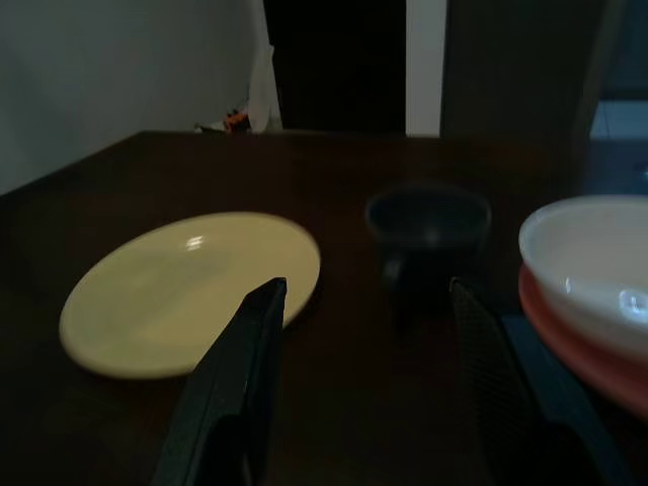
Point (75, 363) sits 271 mm from the camera.
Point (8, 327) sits 313 mm from the camera.
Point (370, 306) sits 284 mm from the camera.
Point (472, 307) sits 90 mm from the camera.
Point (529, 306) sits 244 mm from the camera.
